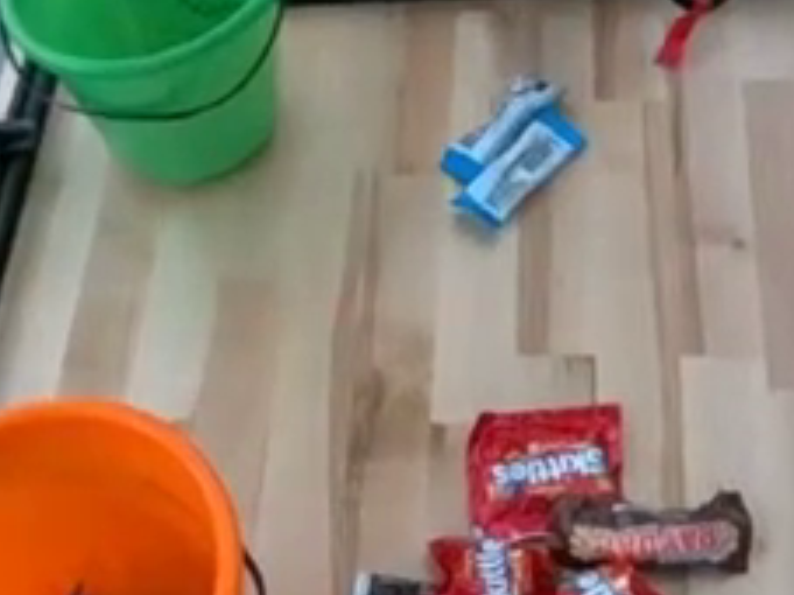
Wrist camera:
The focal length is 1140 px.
From where the picture was taken, the orange bucket is about 547 mm away.
Edge to edge, the red packet at (540, 453) spans 76 mm.
